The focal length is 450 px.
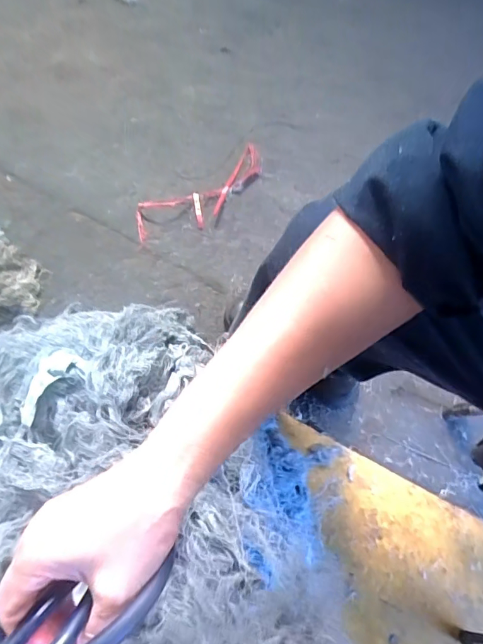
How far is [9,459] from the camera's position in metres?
0.608

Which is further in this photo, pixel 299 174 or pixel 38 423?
pixel 299 174

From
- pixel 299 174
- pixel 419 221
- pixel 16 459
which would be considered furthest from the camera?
pixel 299 174

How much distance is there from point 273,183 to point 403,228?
794mm

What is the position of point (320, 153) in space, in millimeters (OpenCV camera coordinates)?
(181, -389, 1030)

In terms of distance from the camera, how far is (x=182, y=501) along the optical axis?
9.48 inches

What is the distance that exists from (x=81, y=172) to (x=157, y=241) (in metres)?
0.279

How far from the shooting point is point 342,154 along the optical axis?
3.371 ft

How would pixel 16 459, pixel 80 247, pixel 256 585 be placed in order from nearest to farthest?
1. pixel 256 585
2. pixel 16 459
3. pixel 80 247

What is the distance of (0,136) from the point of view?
1064 mm

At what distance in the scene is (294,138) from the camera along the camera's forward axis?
1.076 meters

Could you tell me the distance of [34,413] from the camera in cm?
65.0

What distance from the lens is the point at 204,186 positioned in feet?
3.329

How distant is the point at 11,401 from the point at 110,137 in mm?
684

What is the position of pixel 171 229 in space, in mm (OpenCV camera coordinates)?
(-148, -195, 941)

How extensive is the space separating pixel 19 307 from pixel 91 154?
432mm

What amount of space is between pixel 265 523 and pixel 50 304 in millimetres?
568

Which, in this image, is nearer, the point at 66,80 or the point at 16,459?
the point at 16,459

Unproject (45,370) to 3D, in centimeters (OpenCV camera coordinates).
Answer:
(-28.2, 7.0, 64.3)

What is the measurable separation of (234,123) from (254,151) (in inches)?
3.92

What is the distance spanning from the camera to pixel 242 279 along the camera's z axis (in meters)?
0.876

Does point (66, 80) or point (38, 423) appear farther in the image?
point (66, 80)

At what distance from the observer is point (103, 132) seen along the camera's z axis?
1074 millimetres
